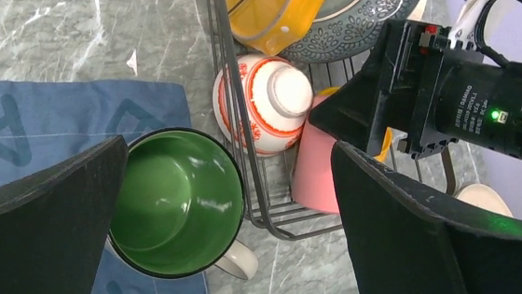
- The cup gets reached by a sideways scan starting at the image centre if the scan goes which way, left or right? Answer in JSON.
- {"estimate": "left"}
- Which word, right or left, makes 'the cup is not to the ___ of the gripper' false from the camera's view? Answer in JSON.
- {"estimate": "left"}
